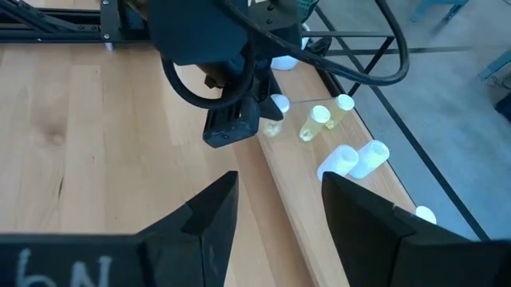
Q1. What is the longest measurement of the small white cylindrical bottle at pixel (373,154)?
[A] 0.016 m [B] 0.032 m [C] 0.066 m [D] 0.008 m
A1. C

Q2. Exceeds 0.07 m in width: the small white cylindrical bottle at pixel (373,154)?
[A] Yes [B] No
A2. B

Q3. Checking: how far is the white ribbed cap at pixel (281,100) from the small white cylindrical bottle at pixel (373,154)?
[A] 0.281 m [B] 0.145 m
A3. B

